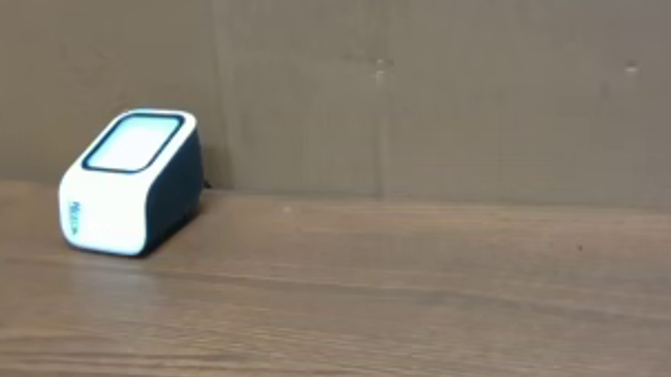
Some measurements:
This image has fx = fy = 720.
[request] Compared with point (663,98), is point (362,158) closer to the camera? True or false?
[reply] false
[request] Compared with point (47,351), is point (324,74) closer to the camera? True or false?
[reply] false
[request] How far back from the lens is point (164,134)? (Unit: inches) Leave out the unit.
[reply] 24.0
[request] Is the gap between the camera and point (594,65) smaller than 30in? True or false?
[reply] true
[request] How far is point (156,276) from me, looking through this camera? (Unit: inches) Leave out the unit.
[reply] 21.5
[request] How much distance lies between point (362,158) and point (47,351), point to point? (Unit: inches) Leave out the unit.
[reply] 12.7
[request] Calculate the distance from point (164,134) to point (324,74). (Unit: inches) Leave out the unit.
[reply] 5.8
